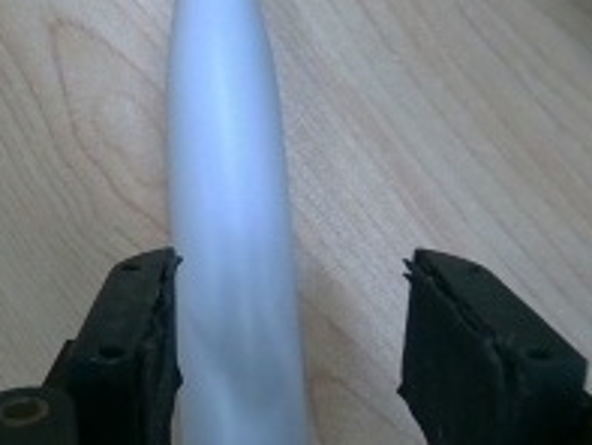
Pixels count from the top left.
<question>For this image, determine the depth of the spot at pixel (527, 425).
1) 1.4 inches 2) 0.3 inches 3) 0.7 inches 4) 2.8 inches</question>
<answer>4)</answer>
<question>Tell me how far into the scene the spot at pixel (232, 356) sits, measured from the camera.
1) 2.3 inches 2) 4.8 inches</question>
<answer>2)</answer>
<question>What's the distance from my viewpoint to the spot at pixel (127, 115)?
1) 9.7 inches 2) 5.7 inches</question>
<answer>2)</answer>
